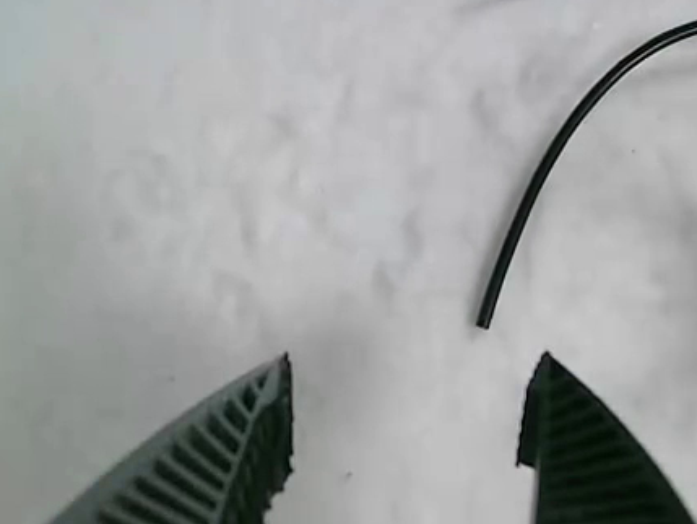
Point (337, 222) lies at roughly 178 mm from the camera.
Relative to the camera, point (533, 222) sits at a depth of 173 mm.
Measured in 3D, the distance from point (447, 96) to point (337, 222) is 42 mm.
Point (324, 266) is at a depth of 176 mm.
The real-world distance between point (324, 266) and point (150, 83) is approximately 71 mm.
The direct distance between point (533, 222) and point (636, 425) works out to 48 mm.
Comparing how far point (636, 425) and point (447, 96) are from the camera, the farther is point (447, 96).
